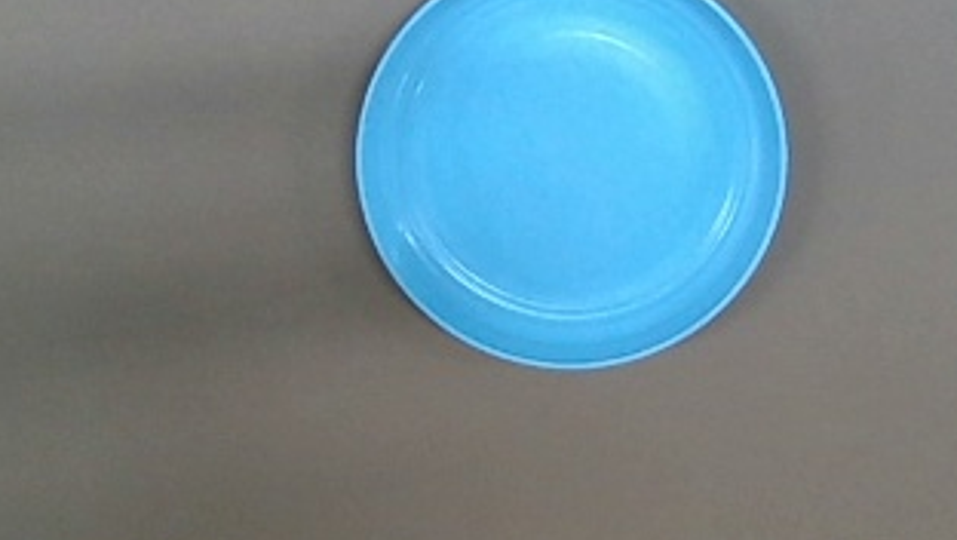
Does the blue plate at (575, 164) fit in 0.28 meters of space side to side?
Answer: yes
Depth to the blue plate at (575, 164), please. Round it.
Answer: 56 centimeters
